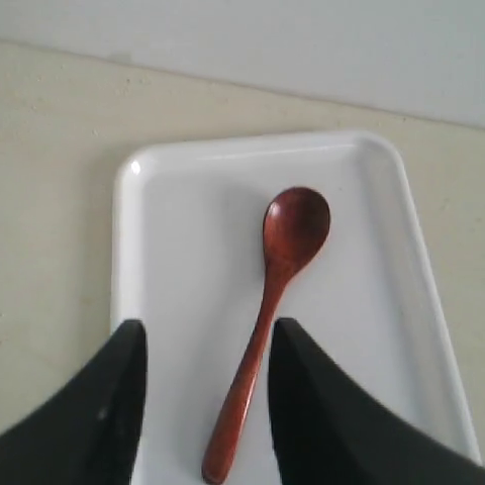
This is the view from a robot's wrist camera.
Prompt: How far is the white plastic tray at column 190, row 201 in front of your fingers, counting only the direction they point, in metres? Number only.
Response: 0.225

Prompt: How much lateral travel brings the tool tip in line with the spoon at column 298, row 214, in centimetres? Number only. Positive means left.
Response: -5.9

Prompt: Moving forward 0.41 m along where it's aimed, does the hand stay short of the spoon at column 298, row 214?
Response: no

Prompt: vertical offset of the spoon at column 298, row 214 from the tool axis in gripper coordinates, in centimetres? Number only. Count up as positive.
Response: -3.7

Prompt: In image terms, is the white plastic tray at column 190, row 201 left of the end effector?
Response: yes

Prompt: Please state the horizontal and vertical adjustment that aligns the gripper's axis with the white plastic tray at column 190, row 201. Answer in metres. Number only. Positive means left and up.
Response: (0.012, -0.035)

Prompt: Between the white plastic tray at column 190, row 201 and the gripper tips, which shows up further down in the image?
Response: the gripper tips

